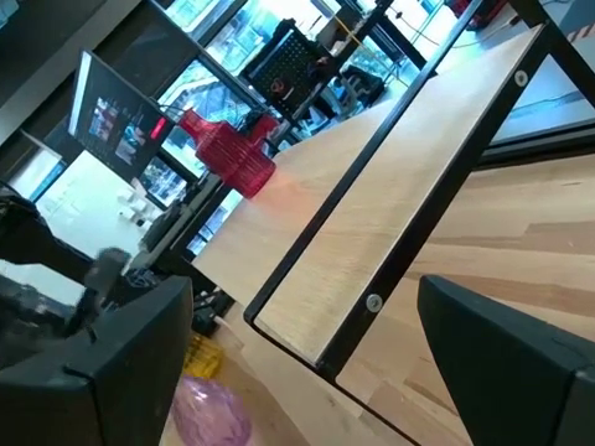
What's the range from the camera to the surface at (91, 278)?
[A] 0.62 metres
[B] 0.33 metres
[B] 0.33 metres
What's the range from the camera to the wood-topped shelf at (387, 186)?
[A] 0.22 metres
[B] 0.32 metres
[A] 0.22 metres
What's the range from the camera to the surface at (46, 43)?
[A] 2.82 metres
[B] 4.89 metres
[A] 2.82 metres
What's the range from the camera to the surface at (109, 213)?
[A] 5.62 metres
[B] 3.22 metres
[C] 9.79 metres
[B] 3.22 metres
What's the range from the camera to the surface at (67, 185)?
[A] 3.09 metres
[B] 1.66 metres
[A] 3.09 metres
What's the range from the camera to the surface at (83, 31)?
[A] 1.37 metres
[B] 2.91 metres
[B] 2.91 metres
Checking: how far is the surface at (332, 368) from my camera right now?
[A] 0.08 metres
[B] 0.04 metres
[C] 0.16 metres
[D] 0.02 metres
[C] 0.16 metres
